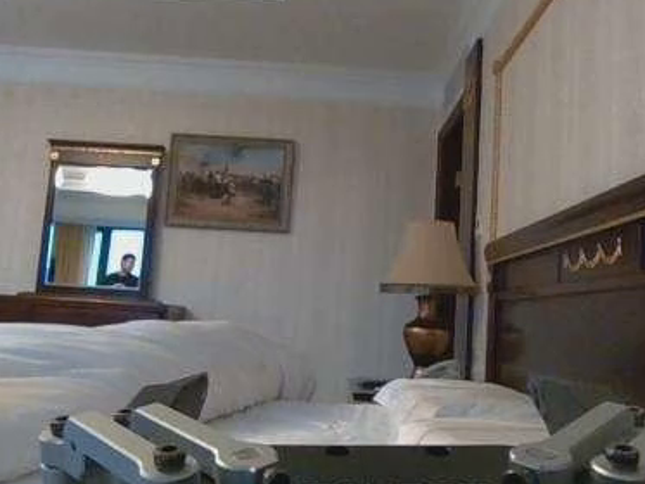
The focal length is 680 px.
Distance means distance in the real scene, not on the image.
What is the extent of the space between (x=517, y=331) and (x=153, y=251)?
8.813ft

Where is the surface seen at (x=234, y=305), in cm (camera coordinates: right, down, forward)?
(-54.8, 39.2, 424.1)

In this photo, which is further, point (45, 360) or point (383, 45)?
point (383, 45)

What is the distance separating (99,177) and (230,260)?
98.5cm

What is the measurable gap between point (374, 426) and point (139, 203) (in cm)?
284.8

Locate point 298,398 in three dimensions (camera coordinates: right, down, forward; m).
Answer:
(-0.083, 0.536, 2.328)

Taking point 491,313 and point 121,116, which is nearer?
point 491,313

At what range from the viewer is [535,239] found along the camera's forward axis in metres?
1.993

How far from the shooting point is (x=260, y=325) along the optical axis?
421.1 cm

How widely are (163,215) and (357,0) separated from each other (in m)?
1.806

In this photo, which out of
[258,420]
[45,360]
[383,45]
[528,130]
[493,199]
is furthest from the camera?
[383,45]

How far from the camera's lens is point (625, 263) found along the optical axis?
1.403 m

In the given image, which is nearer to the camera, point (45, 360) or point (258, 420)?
point (45, 360)

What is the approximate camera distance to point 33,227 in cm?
429.2

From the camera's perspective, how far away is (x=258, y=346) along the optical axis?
2.084 metres

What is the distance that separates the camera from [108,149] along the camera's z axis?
14.040 ft

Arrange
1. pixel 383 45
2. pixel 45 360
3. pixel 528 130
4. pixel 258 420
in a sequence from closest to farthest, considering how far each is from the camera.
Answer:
pixel 45 360 → pixel 258 420 → pixel 528 130 → pixel 383 45

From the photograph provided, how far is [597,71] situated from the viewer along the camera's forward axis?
68.54 inches

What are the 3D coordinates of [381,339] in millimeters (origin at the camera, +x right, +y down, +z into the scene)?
(365, 607, 4214)

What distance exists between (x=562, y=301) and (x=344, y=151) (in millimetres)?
2717

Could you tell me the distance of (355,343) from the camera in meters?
4.211

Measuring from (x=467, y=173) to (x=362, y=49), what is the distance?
4.059 feet

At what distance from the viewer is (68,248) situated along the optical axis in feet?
13.949
